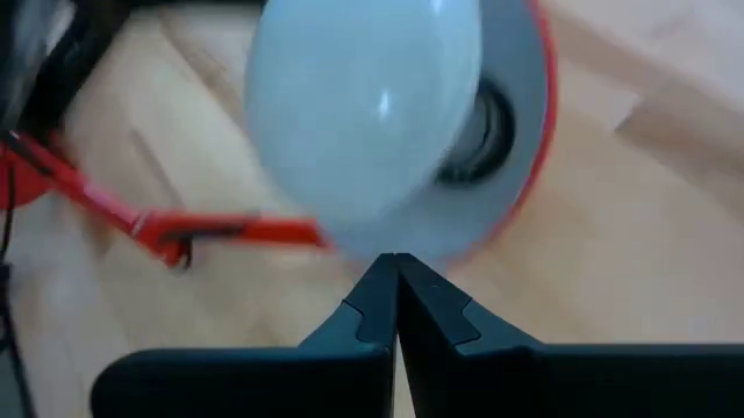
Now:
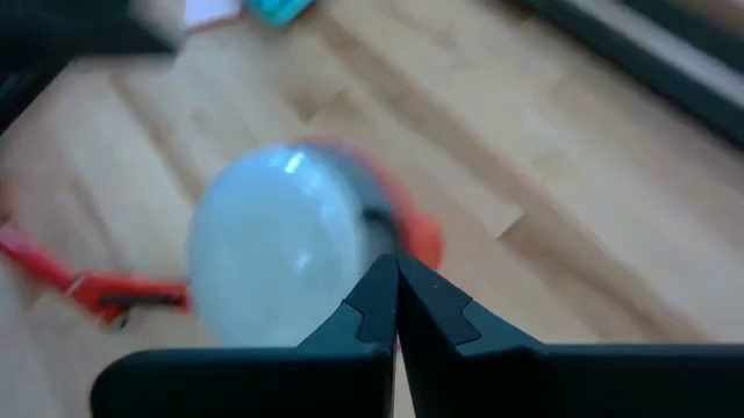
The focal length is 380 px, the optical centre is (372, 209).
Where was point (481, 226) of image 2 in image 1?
[588, 118]
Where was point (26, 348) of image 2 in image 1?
[99, 295]
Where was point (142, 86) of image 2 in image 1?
[190, 29]
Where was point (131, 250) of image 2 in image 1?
[191, 191]
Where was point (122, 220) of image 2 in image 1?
[180, 162]
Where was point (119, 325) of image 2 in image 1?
[183, 266]
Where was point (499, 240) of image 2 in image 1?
[616, 133]
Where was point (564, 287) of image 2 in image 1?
[709, 177]
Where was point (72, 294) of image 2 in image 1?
[136, 235]
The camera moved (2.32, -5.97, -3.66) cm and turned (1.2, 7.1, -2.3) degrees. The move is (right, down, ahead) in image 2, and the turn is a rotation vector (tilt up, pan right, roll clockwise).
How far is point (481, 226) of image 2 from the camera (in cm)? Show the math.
Same point in image 1: (588, 118)
Lens distortion: small
With the camera's turn undone = (588, 118) rotated by (-1.2, -7.1, 2.3) degrees = (532, 139)
Parallax in y = 139 - 226 = -87 px
Pixels from centre = 139 - 209 = -70 px
Depth = (focal length * move down - pixels from centre * move ahead) / parallax = (380 * (-5.97) - (-70) * (-3.66)) / (-87) = (-2268.6 - 256.2) / (-87) = -2524.8 / (-87) = 29.0 cm
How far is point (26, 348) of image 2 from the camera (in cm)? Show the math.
Same point in image 1: (99, 295)
Lens distortion: small
With the camera's turn undone = (99, 295) rotated by (-1.2, -7.1, 2.3) degrees = (15, 300)
Parallax in y = 300 - 348 = -48 px
Pixels from centre = 300 - 209 = 91 px
Depth = (focal length * move down - pixels from centre * move ahead) / parallax = (380 * (-5.97) - 91 * (-3.66)) / (-48) = (-2268.6 - (-333.06)) / (-48) = -1935.54 / (-48) = 40.3 cm
